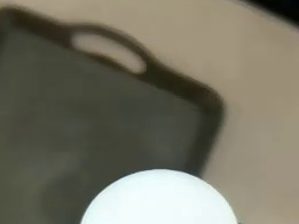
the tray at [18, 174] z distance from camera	17.2 in
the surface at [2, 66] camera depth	17.8 in
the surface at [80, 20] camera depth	18.6 in
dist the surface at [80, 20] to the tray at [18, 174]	7.4 in
